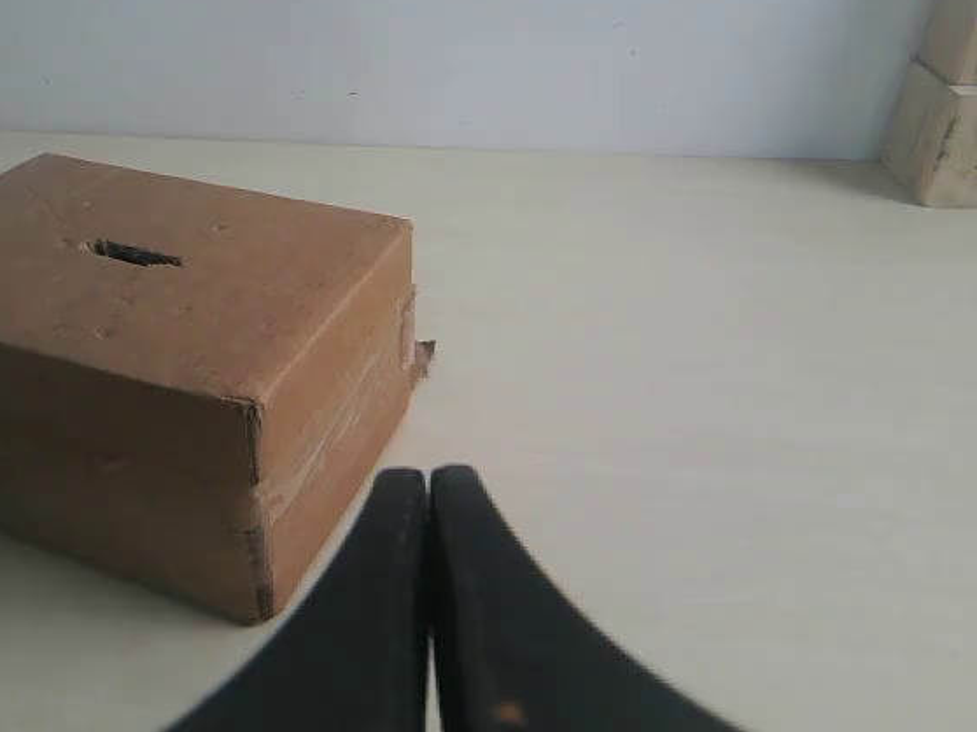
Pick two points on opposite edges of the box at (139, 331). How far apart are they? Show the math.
Physical size ≈ 16.4 cm
Edge pixels: (97, 564), (167, 178)
Apparent size = √((167 − 97)² + (564 − 178)²) = 392 px
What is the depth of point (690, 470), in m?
0.38
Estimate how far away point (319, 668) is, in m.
0.07
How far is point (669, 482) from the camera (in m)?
0.37
